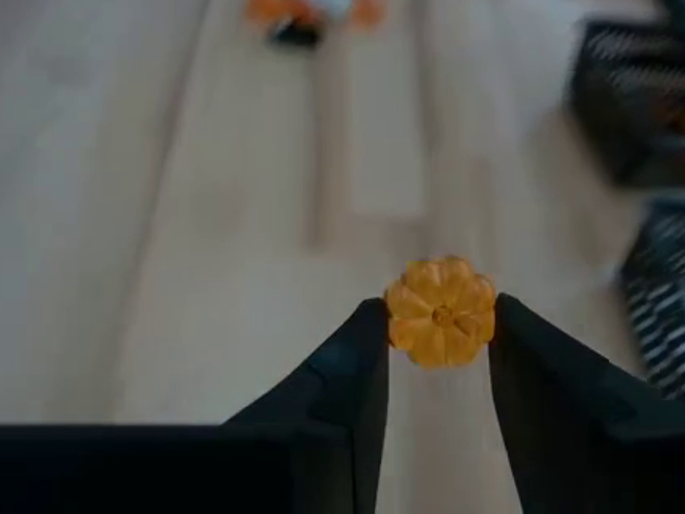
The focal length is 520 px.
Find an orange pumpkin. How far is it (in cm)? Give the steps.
Location: (439, 299)
Opposite edges: (436, 259), (447, 366)
Span in pixels = sqrt((447 - 436)^2 + (366 - 259)^2) = 108 px
True span ≈ 2.1 cm
Distance = focal length * true span / span in pixels = 520 * 2.1 / 108 = 10.1 cm
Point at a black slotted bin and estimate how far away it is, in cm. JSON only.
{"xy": [650, 68], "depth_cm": 36.1}
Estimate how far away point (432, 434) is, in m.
0.21
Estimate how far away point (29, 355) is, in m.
0.19
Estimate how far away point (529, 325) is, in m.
0.09
